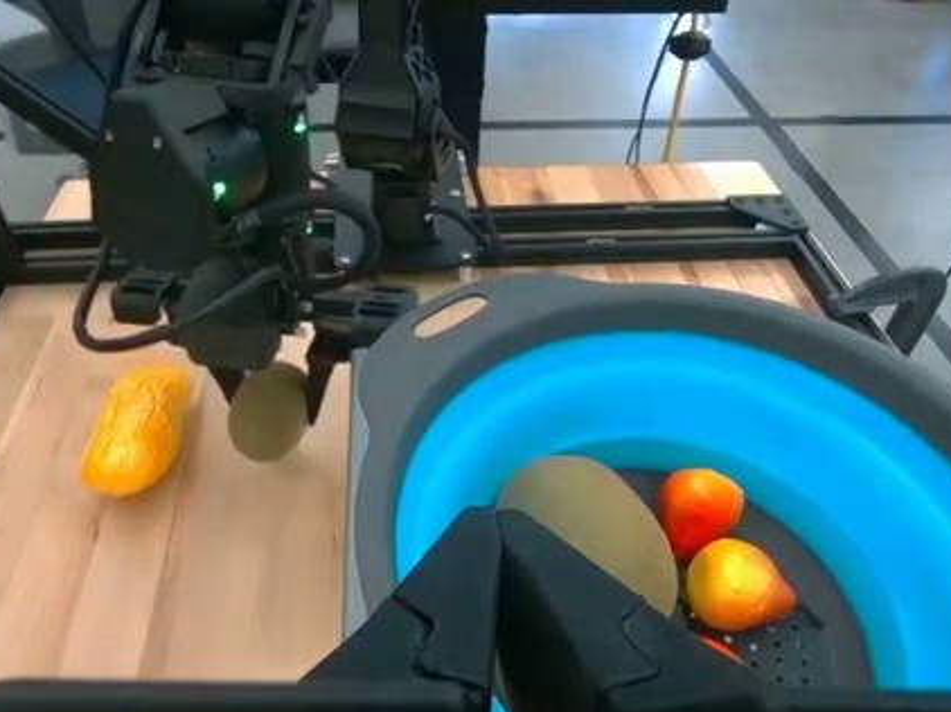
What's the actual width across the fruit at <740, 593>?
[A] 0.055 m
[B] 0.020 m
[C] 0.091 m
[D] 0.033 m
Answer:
D
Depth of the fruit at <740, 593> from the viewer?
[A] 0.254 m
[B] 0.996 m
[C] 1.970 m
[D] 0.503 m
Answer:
A
